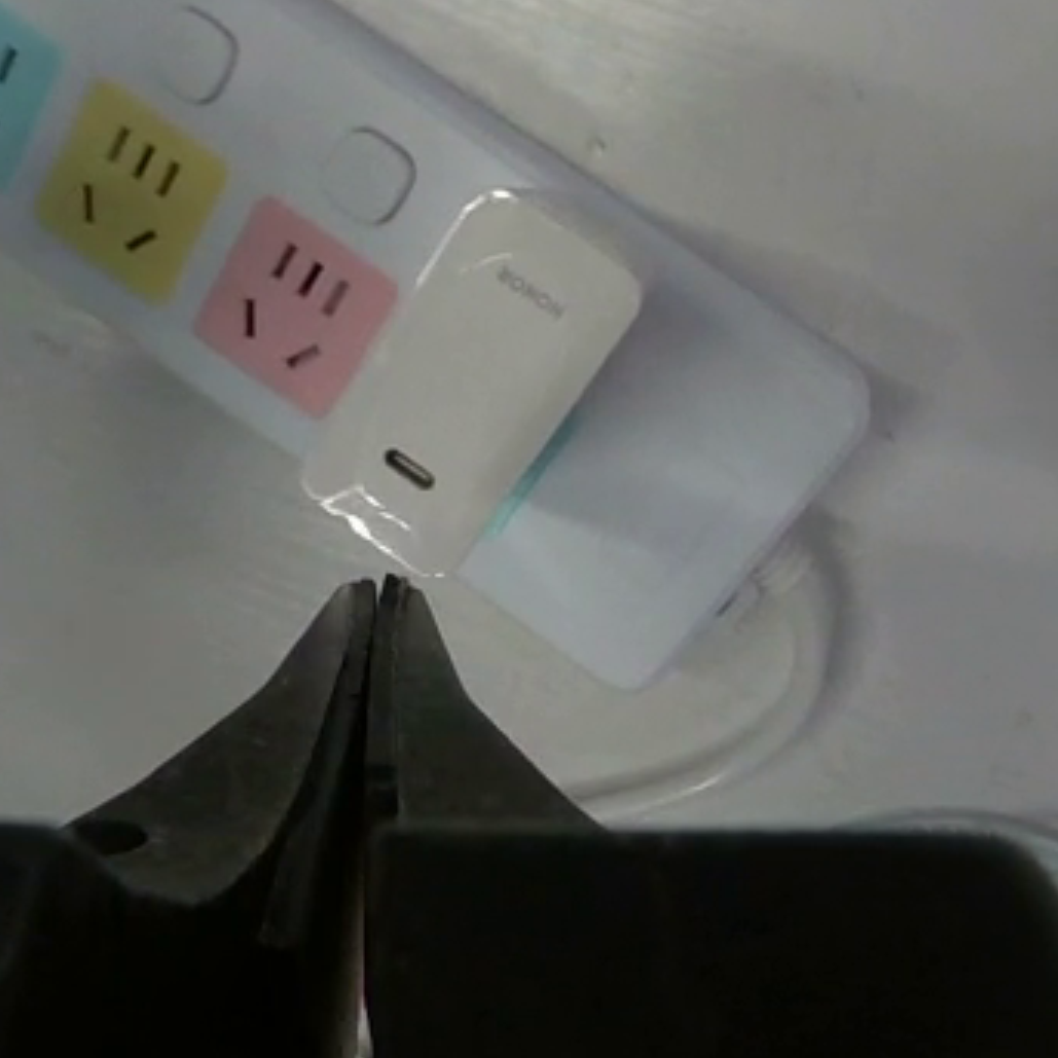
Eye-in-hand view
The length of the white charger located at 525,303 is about 56 mm.
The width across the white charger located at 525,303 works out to 28 mm.
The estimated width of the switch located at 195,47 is 16 mm.
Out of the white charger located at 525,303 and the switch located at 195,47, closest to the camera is the white charger.
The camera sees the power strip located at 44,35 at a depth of 238 mm.
